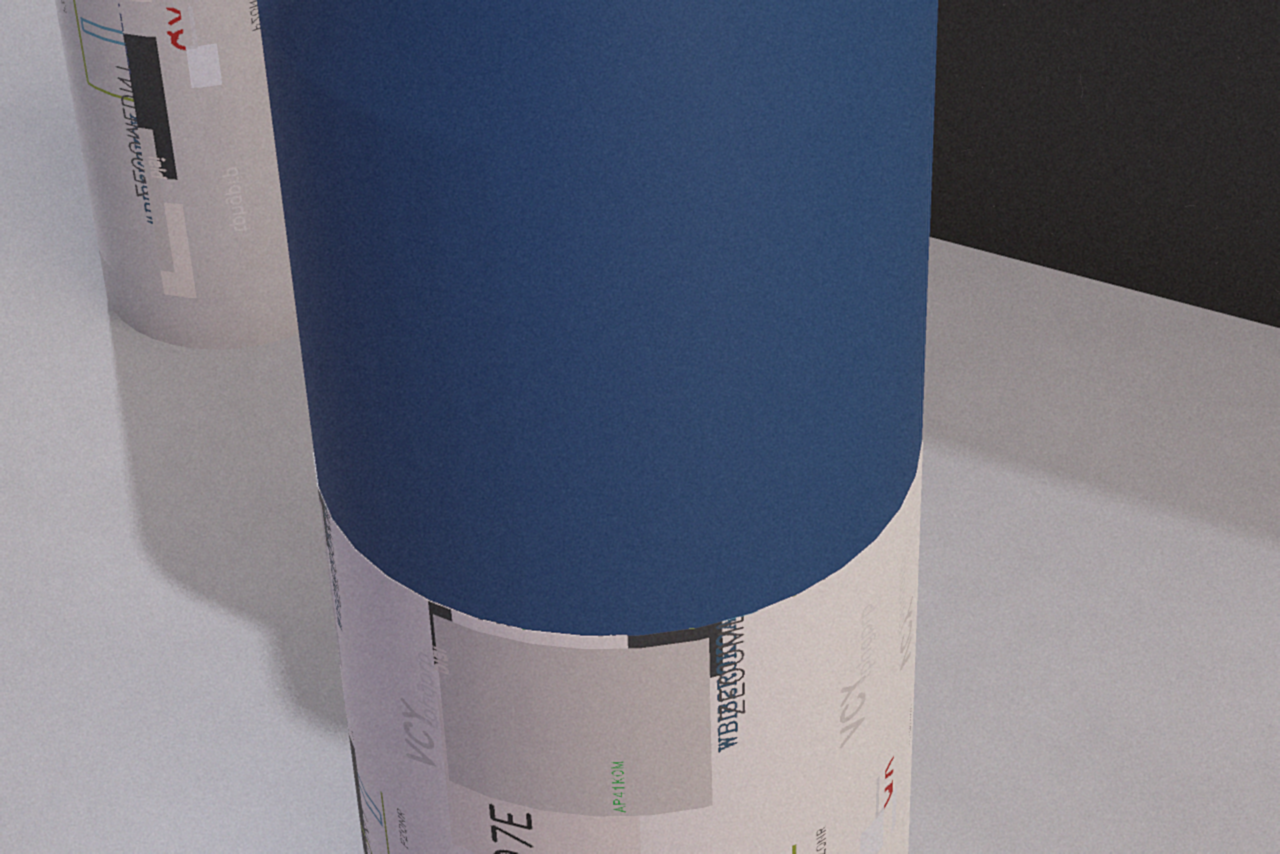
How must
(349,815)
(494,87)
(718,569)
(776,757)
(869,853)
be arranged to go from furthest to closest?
(349,815)
(869,853)
(776,757)
(718,569)
(494,87)

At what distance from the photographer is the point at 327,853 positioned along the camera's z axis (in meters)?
0.58

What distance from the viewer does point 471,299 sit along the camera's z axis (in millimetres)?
370

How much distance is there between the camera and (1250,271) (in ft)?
2.30

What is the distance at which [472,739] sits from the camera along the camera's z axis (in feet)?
1.38

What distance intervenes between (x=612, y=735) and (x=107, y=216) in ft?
1.07

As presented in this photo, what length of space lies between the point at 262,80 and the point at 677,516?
0.31 meters

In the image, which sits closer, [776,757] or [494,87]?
[494,87]

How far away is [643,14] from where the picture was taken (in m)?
0.35

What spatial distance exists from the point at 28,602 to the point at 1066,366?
24.2 cm

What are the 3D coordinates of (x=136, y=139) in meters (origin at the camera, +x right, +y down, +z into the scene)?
(-0.114, -0.065, 0.679)

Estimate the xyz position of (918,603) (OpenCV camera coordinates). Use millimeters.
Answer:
(59, 37, 635)

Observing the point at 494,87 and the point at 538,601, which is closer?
the point at 494,87

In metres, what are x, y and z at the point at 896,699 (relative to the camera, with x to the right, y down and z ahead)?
(0.038, 0.040, 0.444)

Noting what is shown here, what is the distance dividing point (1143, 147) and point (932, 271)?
63 millimetres

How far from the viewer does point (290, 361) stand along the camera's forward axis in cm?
70.9

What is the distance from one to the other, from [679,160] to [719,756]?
0.10 metres

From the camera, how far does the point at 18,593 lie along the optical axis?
0.65 metres

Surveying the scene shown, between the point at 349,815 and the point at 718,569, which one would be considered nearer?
the point at 718,569

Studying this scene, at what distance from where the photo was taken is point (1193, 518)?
654 millimetres

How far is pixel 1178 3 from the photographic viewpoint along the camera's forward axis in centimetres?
66.9

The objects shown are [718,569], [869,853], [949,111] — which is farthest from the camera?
[949,111]

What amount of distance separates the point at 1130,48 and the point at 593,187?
1.149ft
